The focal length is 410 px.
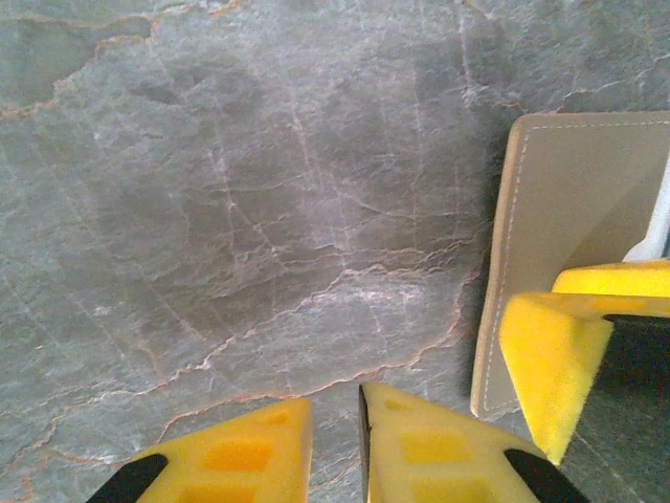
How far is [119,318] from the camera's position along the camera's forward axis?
4.26 inches

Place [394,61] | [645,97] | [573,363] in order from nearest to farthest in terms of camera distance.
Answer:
[573,363] < [394,61] < [645,97]

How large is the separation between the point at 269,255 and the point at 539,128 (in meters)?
0.086

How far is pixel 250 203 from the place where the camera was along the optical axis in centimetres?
10.9

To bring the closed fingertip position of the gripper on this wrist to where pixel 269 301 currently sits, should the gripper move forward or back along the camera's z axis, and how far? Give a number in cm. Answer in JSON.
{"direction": "forward", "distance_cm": 2.5}

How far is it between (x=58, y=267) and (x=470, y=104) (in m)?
0.118

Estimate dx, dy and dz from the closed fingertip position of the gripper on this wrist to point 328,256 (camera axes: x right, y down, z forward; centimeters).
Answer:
(-0.2, -3.4, 2.6)

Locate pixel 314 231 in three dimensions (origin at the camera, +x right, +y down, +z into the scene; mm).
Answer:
(-4, -6, 116)

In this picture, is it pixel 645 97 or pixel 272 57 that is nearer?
pixel 272 57

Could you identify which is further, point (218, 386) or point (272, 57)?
point (218, 386)

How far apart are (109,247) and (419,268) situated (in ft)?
0.288

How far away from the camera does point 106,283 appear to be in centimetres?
10.5

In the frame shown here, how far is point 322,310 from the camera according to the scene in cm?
12.5

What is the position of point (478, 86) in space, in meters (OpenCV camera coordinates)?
(0.042, -0.047, 0.117)

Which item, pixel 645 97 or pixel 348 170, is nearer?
pixel 348 170

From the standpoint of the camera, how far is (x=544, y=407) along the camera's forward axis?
3.48 inches

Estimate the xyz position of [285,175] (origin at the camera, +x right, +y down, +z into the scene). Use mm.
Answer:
(-12, -20, 109)

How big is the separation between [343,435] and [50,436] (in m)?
0.088

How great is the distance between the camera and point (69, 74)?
0.089 m

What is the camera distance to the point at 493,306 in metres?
0.135

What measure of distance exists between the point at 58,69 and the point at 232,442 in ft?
0.281

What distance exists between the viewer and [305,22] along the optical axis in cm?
9.9

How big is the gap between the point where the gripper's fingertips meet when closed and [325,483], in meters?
0.072

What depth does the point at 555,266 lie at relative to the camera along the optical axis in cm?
13.9

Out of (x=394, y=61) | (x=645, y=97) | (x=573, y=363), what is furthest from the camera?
(x=645, y=97)

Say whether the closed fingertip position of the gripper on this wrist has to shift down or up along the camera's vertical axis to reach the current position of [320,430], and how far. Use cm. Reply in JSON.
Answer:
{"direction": "down", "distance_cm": 2.5}
